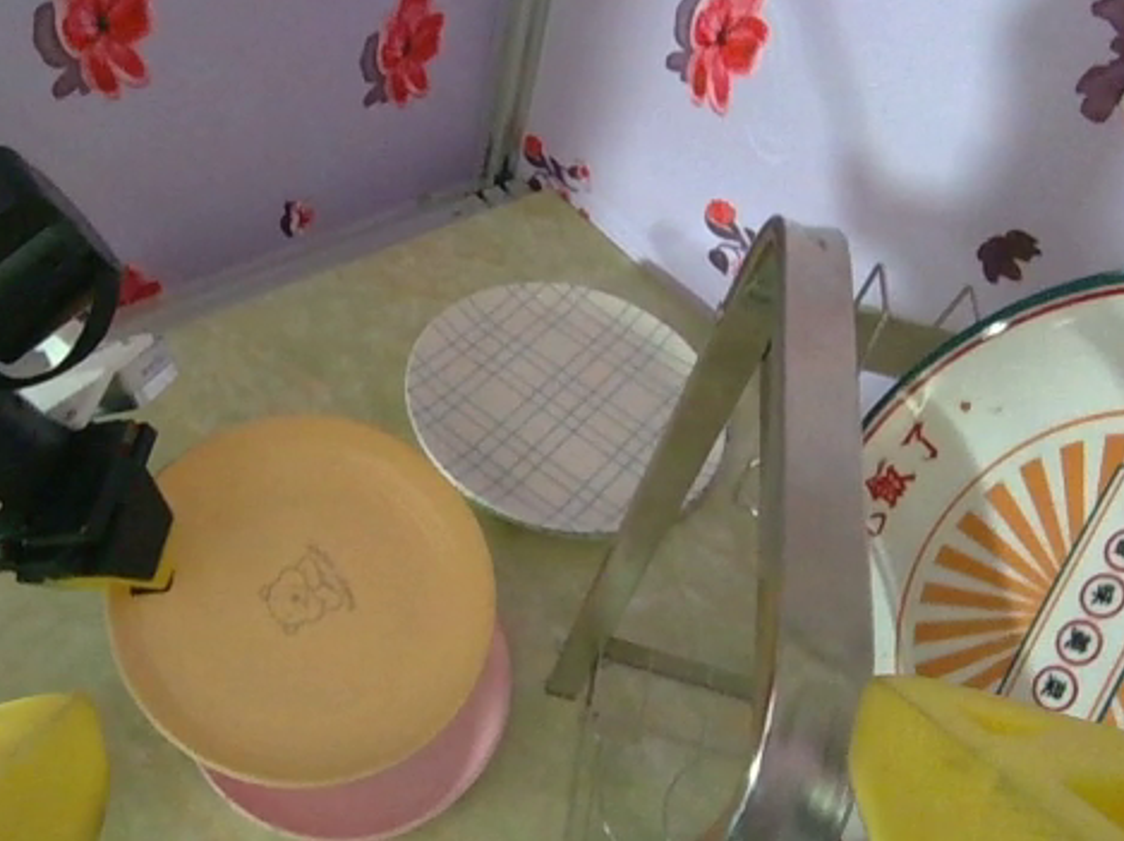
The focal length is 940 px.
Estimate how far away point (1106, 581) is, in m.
0.227
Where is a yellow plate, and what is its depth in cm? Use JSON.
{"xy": [315, 643], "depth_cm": 48.7}
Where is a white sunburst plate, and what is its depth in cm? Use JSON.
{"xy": [1043, 482], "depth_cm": 25.5}
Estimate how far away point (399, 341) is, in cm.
78.5
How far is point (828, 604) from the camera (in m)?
0.191
